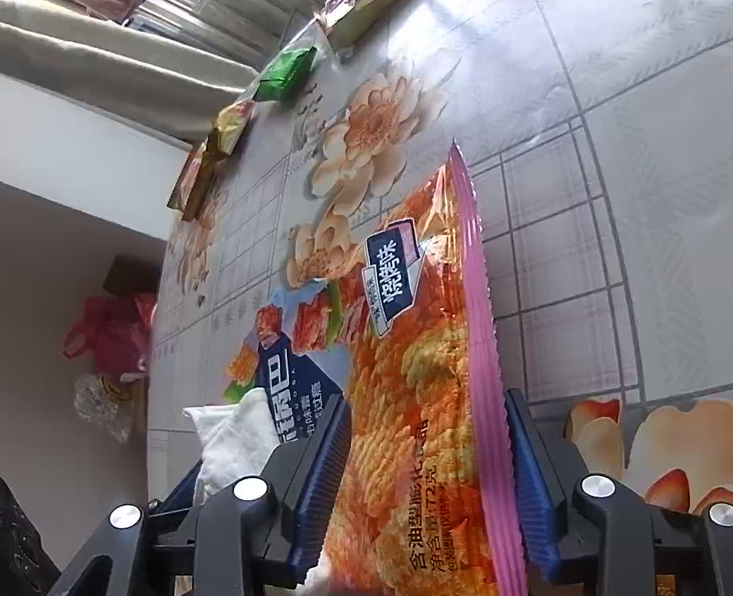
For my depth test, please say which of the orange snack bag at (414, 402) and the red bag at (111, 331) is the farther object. It's the red bag.
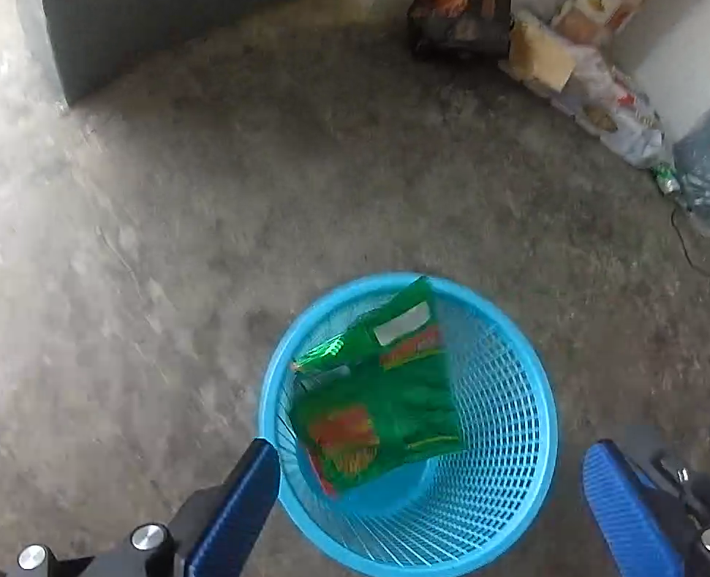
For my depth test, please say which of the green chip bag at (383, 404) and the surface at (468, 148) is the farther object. It's the surface at (468, 148).
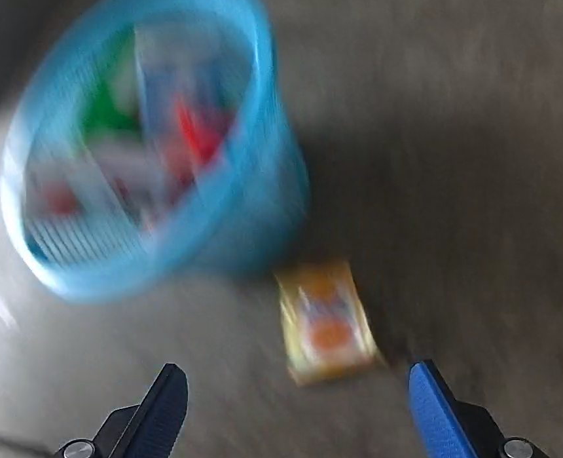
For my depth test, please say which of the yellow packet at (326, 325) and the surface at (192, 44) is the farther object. It's the yellow packet at (326, 325).
